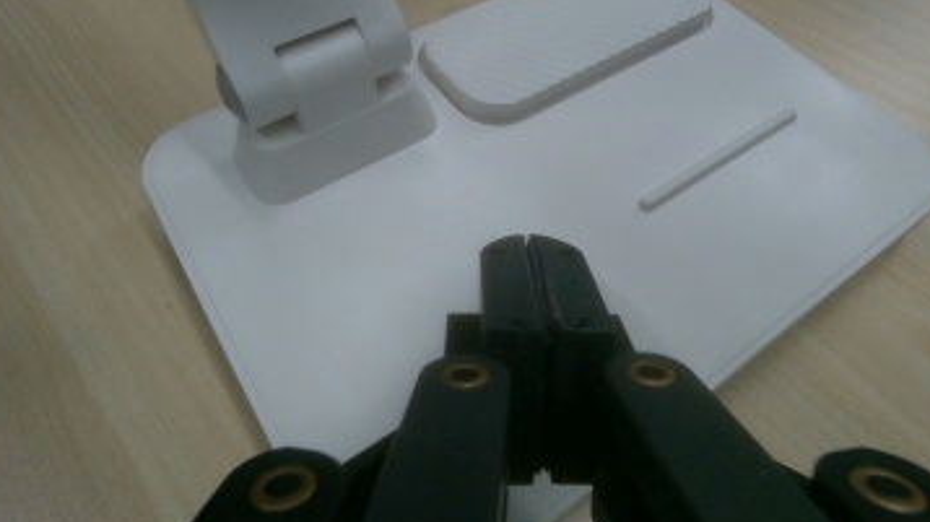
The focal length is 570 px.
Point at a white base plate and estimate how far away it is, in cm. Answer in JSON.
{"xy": [331, 276], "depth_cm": 11.8}
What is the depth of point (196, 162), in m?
0.13
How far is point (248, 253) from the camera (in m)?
0.12
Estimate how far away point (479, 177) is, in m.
0.13
